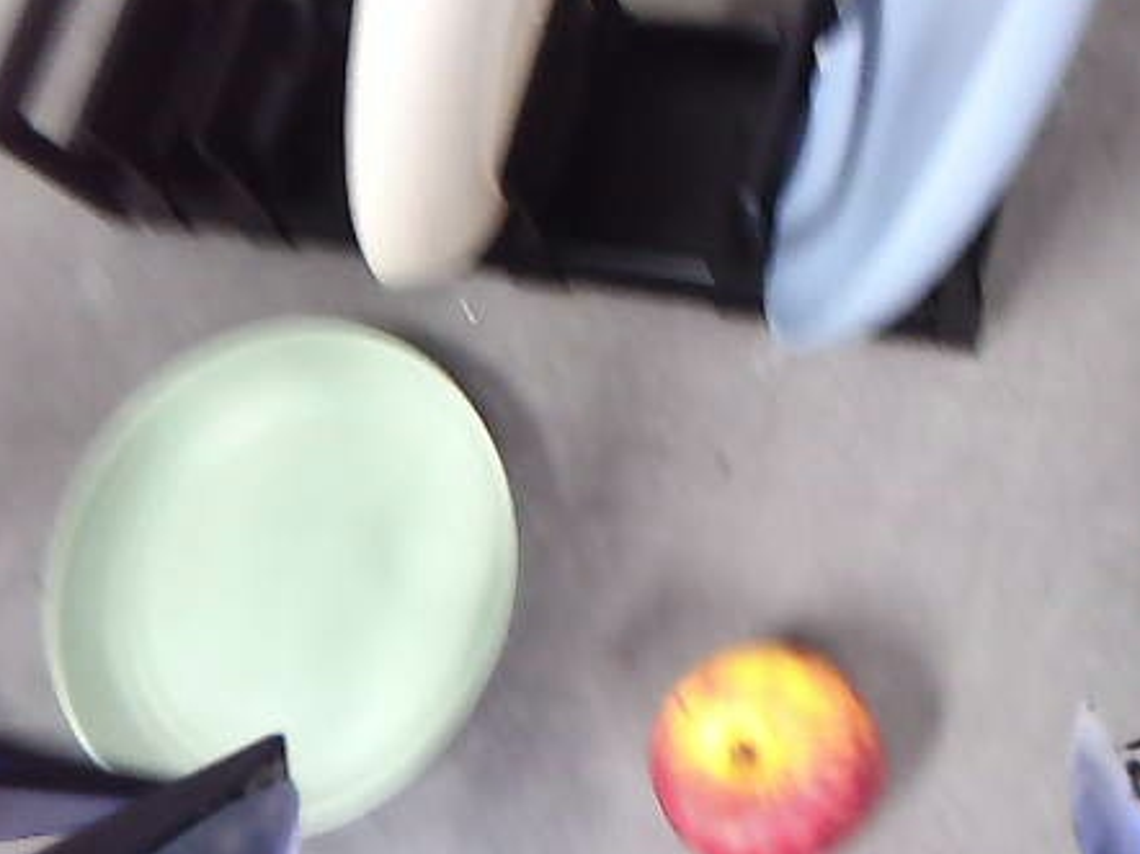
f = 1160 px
Q: Report the depth value at the plate.
(1) 35 inches
(2) 10 inches
(3) 18 inches
A: 3
Q: width of the apple?
(1) 3 inches
(2) 1 inch
(3) 10 inches
(4) 5 inches
A: 1
Q: Which one's further back, the rack or the apple?
(1) the rack
(2) the apple
A: 1
